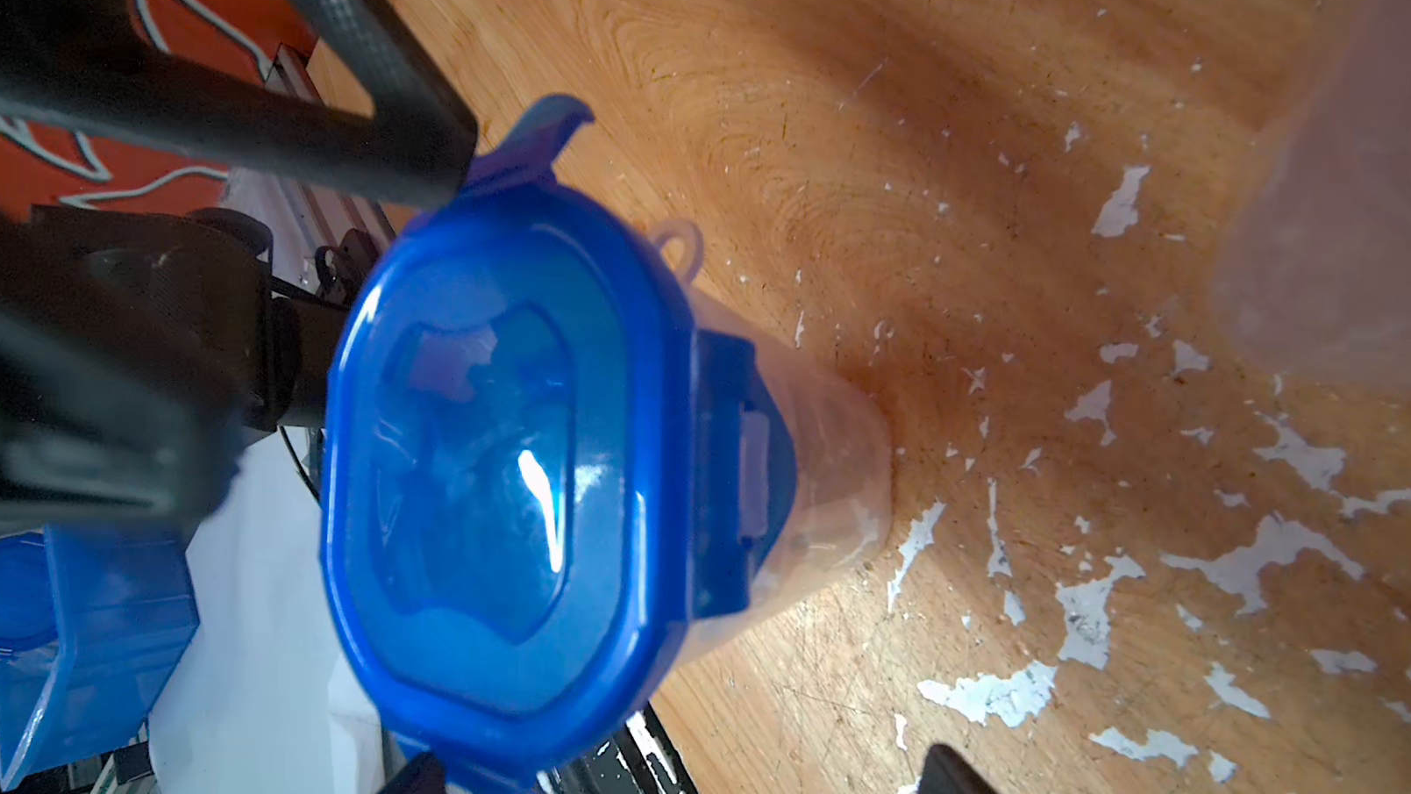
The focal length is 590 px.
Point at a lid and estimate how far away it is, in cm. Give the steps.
Pixel: (525, 564)
Edges: (364, 683), (680, 285)
Apparent size = √((680 − 364)² + (683 − 285)²) = 508 px
Physical size ≈ 8.3 cm
Distance from the camera = focal length × physical size / apparent size = 590 × 8.3 / 508 = 9.6 cm
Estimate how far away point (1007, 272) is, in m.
0.184
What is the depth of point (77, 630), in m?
0.432
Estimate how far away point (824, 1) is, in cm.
22.2
